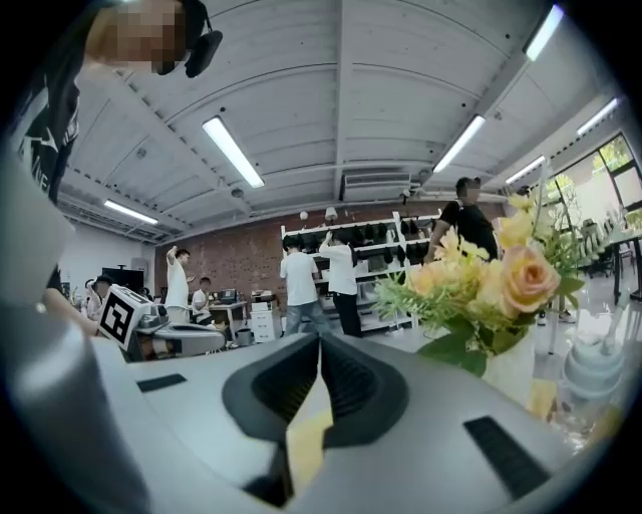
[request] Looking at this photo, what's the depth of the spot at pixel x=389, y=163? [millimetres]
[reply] About 2240 millimetres.
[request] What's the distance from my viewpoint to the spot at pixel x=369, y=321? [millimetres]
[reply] Roughly 2230 millimetres.
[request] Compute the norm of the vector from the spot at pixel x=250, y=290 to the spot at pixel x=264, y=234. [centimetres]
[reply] Close to 131.4 centimetres.
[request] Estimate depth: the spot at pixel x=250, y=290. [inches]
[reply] It's 124.2 inches away.
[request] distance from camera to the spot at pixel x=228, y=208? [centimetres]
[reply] It's roughly 318.4 centimetres from the lens.
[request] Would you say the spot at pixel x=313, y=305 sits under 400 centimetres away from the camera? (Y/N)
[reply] Y
